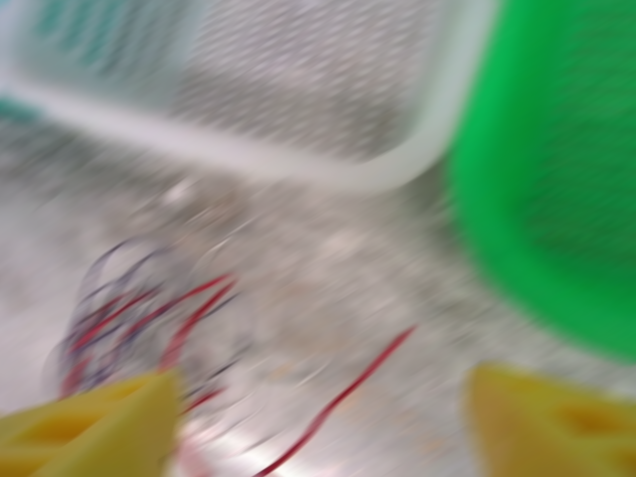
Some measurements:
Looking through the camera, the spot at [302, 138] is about 10.5 inches away.
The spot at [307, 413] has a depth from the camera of 9.4 inches.
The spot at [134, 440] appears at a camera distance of 2.8 inches.
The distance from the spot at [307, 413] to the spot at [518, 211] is 6.9 inches.
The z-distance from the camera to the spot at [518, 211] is 8.7 inches.
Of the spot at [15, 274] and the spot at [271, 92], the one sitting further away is the spot at [15, 274].
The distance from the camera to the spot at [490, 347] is 8.6 inches.
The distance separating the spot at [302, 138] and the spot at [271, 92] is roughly 1.8 inches.
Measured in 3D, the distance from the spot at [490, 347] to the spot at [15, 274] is 14.6 inches.
